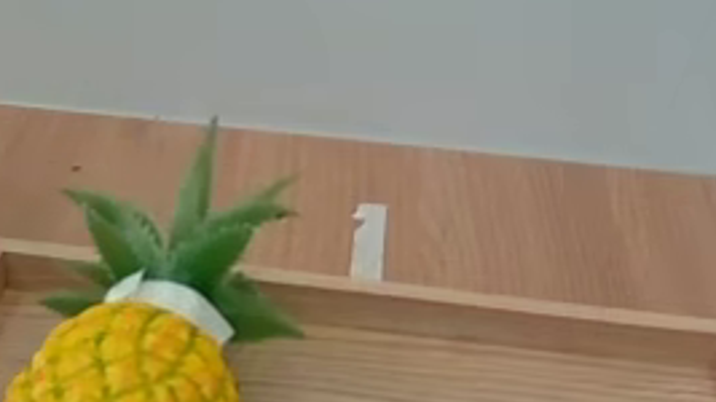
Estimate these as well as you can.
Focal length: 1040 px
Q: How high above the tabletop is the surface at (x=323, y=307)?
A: 0.6 inches
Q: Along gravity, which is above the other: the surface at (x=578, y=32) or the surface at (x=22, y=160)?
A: the surface at (x=578, y=32)
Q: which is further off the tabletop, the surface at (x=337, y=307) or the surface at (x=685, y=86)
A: the surface at (x=685, y=86)
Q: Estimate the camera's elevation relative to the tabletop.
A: 8.7 inches
